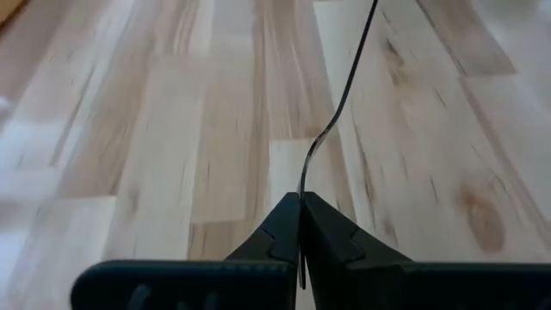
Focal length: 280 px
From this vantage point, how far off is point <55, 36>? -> about 9.3 inches
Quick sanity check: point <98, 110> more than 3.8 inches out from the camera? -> yes
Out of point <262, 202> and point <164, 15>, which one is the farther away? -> point <164, 15>
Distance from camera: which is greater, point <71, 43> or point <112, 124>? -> point <71, 43>
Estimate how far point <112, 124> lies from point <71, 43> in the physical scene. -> about 4.2 inches
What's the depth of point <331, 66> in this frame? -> about 8.0 inches
